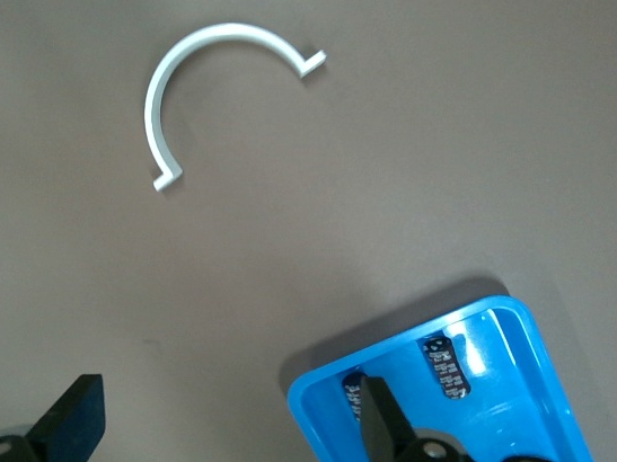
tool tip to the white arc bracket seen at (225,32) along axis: 24 cm
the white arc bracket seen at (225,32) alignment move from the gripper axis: Left: 2 cm, up: 22 cm
